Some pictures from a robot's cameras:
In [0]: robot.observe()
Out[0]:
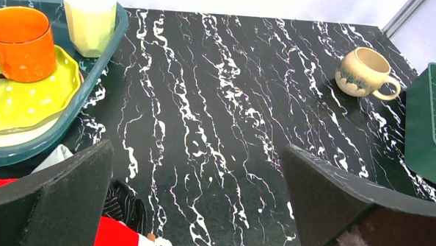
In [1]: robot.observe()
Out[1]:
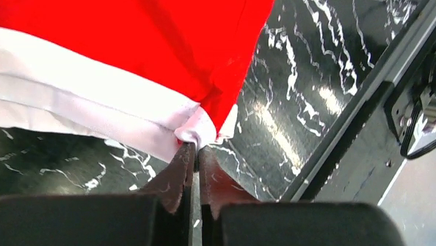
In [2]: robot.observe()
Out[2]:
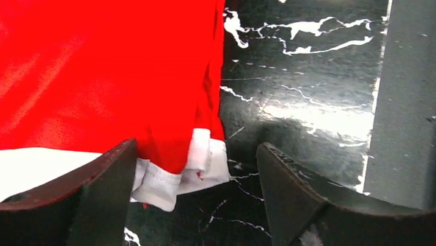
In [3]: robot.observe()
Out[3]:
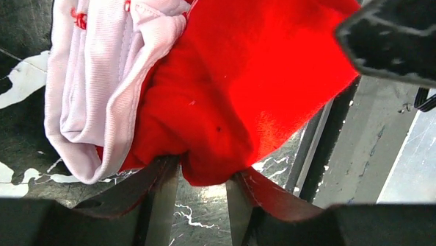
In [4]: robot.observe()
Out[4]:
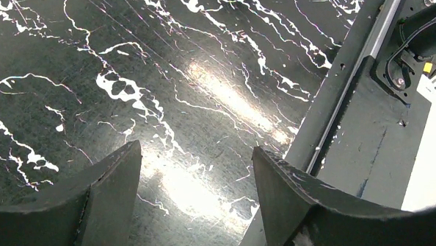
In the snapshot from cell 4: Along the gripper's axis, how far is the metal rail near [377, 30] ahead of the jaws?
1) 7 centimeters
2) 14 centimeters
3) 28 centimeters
3) 28 centimeters
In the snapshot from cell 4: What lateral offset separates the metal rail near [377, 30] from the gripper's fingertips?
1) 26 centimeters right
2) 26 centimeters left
1) 26 centimeters right
